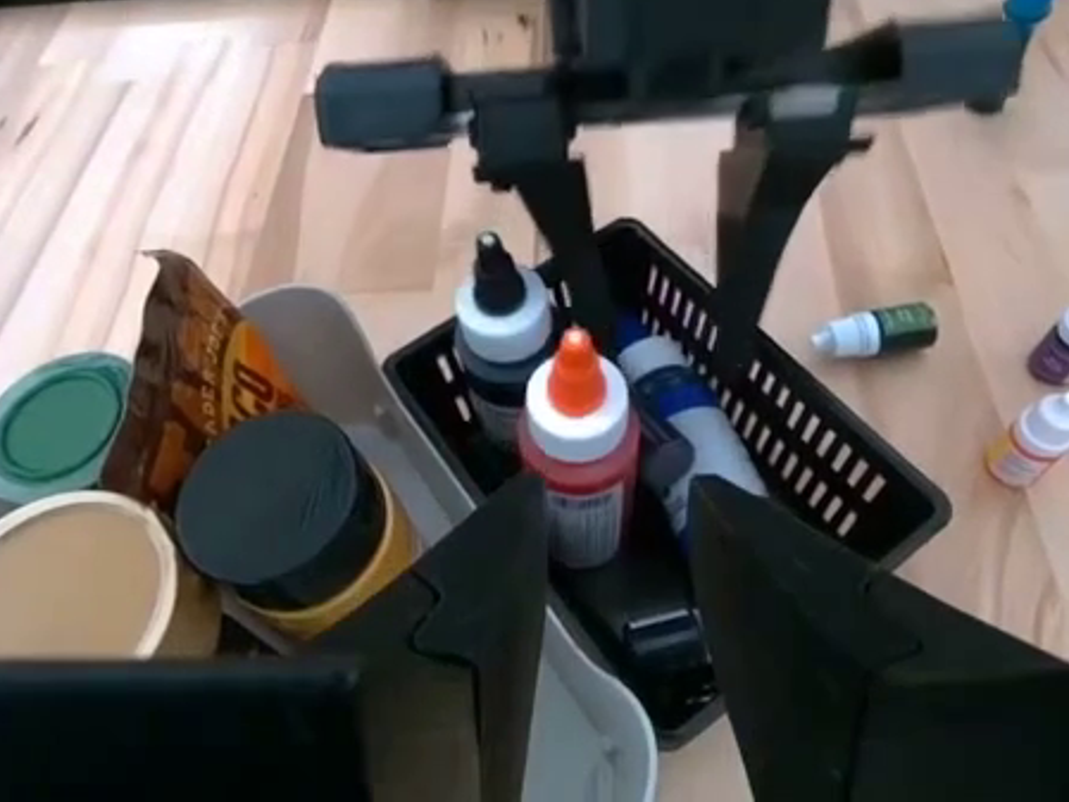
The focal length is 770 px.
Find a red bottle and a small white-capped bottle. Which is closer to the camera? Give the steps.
Red bottle: pixel (579, 429), depth ≈ 20.6 cm
Small white-capped bottle: pixel (1039, 436), depth ≈ 25.7 cm
Compare the depths: 20.6 < 25.7
Closer to the camera: red bottle
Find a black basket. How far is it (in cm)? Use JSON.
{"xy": [834, 470], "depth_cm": 25.4}
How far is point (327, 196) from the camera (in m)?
0.40
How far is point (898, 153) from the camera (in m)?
0.38
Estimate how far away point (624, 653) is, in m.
0.25
